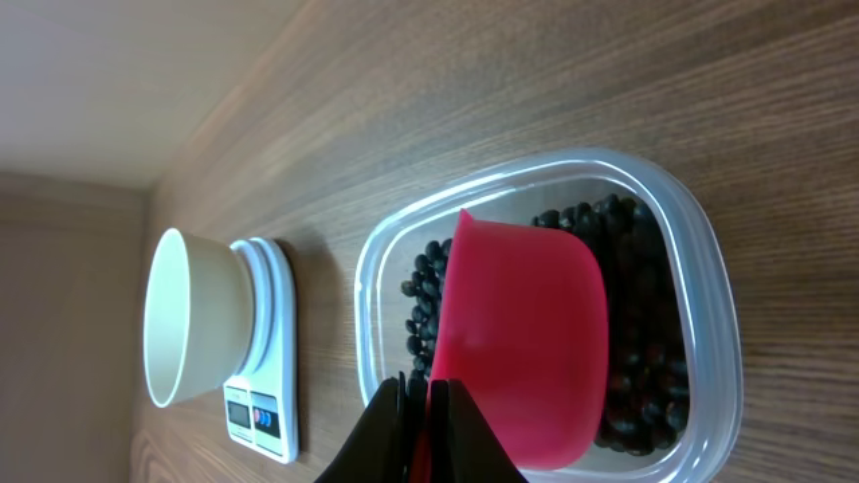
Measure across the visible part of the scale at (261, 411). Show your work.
Physical span ≈ 21.5 cm
Opposite edges: (258, 238), (260, 452)
Apparent span = √((260 − 258)² + (452 − 238)²) = 214 px
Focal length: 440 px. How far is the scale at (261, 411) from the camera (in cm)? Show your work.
Distance from the camera = focal length × physical span / apparent span = 440 × 21.5 / 214 = 44.2 cm
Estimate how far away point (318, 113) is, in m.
0.43
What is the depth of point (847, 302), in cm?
14.4
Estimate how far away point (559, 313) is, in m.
0.13
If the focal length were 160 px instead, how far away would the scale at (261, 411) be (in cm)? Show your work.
Distance from the camera = focal length × physical span / apparent span = 160 × 21.5 / 214 = 16.1 cm
